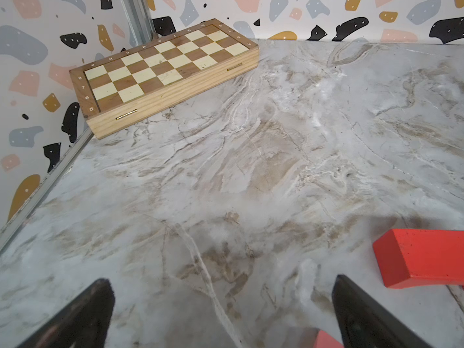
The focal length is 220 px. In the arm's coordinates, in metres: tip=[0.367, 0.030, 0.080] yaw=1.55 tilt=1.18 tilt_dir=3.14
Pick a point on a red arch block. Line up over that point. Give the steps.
Red arch block: at (442, 262)
Going straight down, the gripper lands at: (229, 314)
Gap right in the image ≈ 0.125 m
Gap up in the image ≈ 0.017 m
Image right, in the arm's axes = (cos(yaw), sin(yaw)) = (cos(1.55), sin(1.55)) = (0.021, 1.000)
Image up, in the arm's axes = (-sin(yaw), cos(yaw)) = (-1.000, 0.021)
Move = gap right * image right + gap up * image up = 0.125 * (0.021, 1.000) + 0.017 * (-1.000, 0.021) = (-0.014, 0.125) m
New position = tip + move = (0.367, 0.030) + (-0.014, 0.125) = (0.353, 0.155) m
Length of the move = sqrt((-0.014)^2 + 0.125^2) = 0.126 m
Lined up to begin with (within 0.02 m)? 0.126 >= 0.02, so no
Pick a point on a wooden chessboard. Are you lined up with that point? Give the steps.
Wooden chessboard: at (164, 73)
Going straight down, the gripper lands at: (229, 314)
Gap right in the image ≈ -0.076 m
Gap up in the image ≈ 0.241 m
Image right, in the arm's axes = (cos(yaw), sin(yaw)) = (cos(1.55), sin(1.55)) = (0.021, 1.000)
Image up, in the arm's axes = (-sin(yaw), cos(yaw)) = (-1.000, 0.021)
Move = gap right * image right + gap up * image up = -0.076 * (0.021, 1.000) + 0.241 * (-1.000, 0.021) = (-0.243, -0.071) m
New position = tip + move = (0.367, 0.030) + (-0.243, -0.071) = (0.124, -0.041) m
Length of the move = sqrt((-0.243)^2 + (-0.071)^2) = 0.253 m
Lined up (within 0.02 m)? 0.253 >= 0.02, so no
